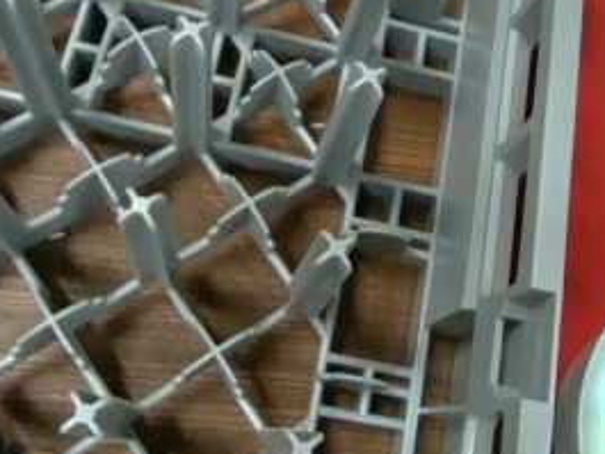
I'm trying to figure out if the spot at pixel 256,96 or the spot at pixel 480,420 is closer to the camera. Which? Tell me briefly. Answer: The spot at pixel 480,420 sits closer.
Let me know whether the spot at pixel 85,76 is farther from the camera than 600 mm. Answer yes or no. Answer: no
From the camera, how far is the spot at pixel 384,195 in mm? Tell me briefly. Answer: Maybe 291 mm.
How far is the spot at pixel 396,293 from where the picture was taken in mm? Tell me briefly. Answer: It's 292 mm away.
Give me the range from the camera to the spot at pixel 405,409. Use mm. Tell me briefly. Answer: 268 mm.
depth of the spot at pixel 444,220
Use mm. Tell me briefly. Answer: It's about 278 mm away.
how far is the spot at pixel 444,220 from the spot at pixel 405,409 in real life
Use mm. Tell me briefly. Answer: approx 71 mm
